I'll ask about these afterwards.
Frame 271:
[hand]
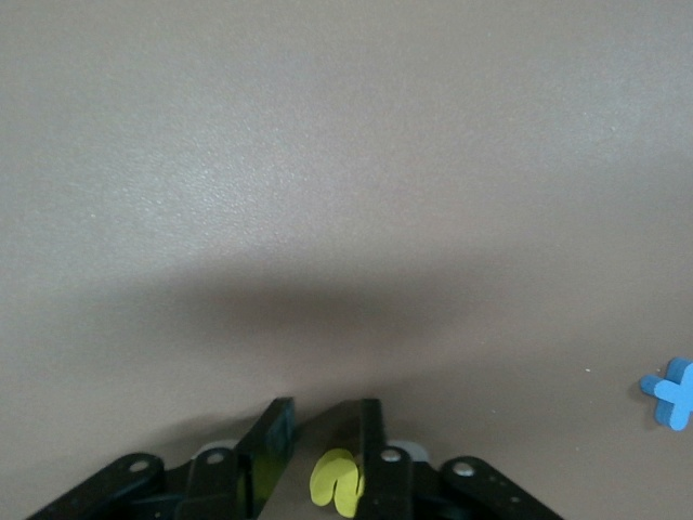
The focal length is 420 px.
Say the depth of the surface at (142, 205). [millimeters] The camera sees the surface at (142, 205) at a depth of 145 mm.
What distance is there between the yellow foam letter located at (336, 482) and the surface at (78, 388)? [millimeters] A straight line from the yellow foam letter located at (336, 482) to the surface at (78, 388) would be 98 mm long.
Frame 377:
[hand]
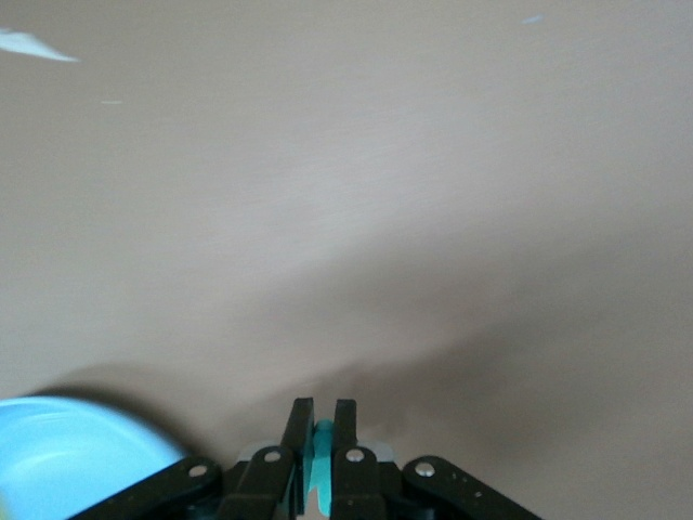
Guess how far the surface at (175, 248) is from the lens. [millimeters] The camera is separated from the surface at (175, 248) by 222 mm.
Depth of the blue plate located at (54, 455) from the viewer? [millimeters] The depth of the blue plate located at (54, 455) is 228 mm.
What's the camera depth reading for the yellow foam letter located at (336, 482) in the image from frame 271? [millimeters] The camera's distance to the yellow foam letter located at (336, 482) in the image from frame 271 comes out to 156 mm.
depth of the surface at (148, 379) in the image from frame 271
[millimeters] Looking through the camera, the surface at (148, 379) in the image from frame 271 is about 148 mm away.
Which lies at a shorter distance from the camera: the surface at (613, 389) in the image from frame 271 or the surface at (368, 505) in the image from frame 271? Looking at the surface at (613, 389) in the image from frame 271 and the surface at (368, 505) in the image from frame 271, the camera sits closer to the surface at (368, 505) in the image from frame 271.
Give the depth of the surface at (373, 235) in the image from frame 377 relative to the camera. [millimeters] From where the picture was taken, the surface at (373, 235) in the image from frame 377 is about 214 mm away.
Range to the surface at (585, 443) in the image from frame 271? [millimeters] The depth at the surface at (585, 443) in the image from frame 271 is 180 mm.
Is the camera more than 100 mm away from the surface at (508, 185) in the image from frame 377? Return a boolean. true
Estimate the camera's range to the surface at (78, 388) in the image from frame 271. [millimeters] The camera sees the surface at (78, 388) in the image from frame 271 at a depth of 144 mm.
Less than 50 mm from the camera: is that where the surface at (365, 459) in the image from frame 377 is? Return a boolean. false
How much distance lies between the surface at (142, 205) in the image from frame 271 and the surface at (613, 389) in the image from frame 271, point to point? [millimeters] The actual distance between the surface at (142, 205) in the image from frame 271 and the surface at (613, 389) in the image from frame 271 is close to 205 mm.
